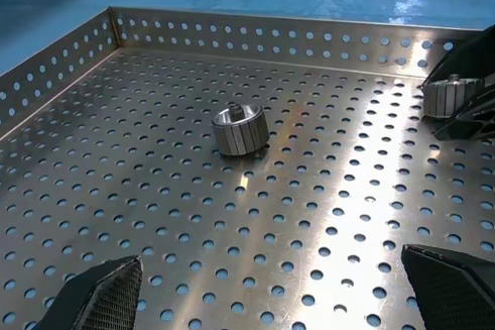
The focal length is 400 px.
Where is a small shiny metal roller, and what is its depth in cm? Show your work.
Position in the image: (239, 125)
Endpoints: (214, 135), (265, 121)
Apparent size = sqrt((265 - 214)^2 + (135 - 121)^2) = 53 px
Actual size: about 3.4 cm
Depth = focal length * actual size / apparent size = 400 * 3.4 / 53 = 25.7 cm
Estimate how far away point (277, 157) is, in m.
0.255
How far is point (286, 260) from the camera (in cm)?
19.8
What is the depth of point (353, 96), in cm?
29.9
